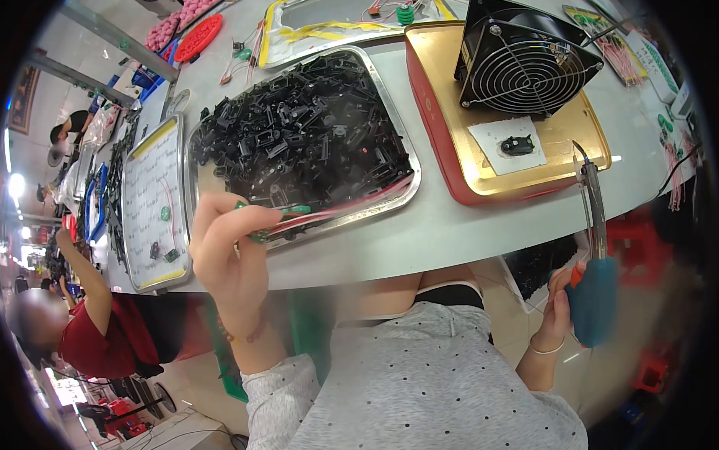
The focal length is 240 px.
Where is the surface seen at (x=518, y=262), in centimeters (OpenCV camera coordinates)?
(73.8, 17.8, 90.3)

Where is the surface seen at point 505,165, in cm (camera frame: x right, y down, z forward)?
(14.3, -5.7, 19.2)

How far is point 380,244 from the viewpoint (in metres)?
0.28

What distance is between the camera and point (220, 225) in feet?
0.39

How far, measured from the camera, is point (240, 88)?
34.1 centimetres

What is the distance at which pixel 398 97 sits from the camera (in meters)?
0.28

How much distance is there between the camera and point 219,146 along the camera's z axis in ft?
0.91

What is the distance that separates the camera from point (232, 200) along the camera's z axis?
133 mm

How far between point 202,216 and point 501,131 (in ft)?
0.89

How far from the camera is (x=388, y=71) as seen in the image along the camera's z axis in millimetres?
284

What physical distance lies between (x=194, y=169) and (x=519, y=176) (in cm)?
47.8

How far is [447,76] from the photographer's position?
205 mm

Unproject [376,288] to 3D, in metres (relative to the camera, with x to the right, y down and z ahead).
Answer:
(0.035, 0.125, 0.452)

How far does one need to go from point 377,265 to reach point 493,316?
3.198 feet

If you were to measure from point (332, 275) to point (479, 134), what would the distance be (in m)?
0.23

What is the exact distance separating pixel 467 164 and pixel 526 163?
68mm

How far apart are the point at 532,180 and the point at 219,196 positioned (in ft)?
0.90

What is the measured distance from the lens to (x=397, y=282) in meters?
0.45
